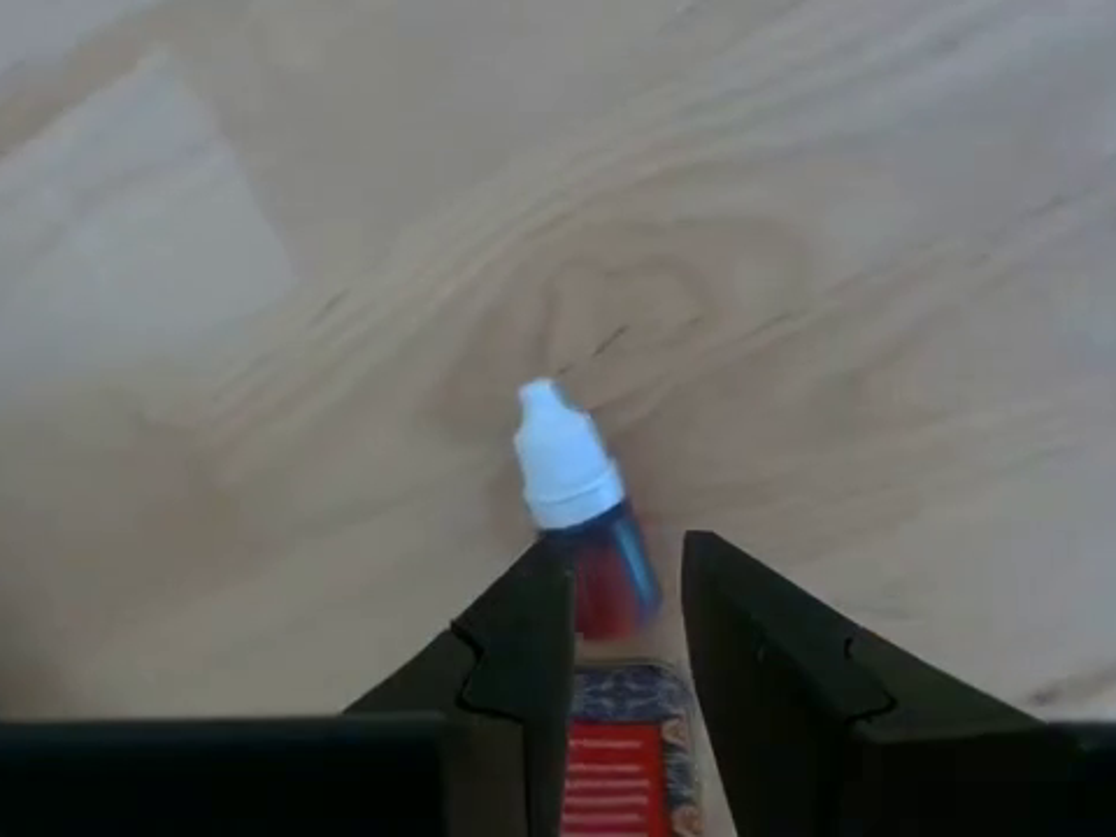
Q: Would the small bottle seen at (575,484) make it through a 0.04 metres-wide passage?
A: yes
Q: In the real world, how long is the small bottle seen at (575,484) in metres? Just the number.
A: 0.053
